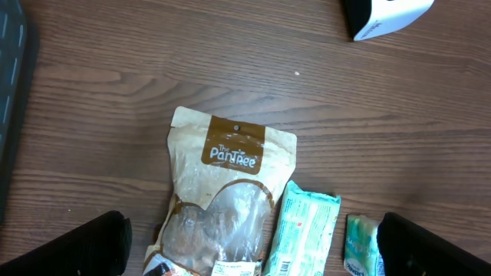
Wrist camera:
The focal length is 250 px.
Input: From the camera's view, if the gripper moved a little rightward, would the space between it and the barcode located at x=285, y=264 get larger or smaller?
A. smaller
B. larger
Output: A. smaller
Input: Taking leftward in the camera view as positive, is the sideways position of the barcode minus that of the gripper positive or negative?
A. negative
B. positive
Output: A. negative
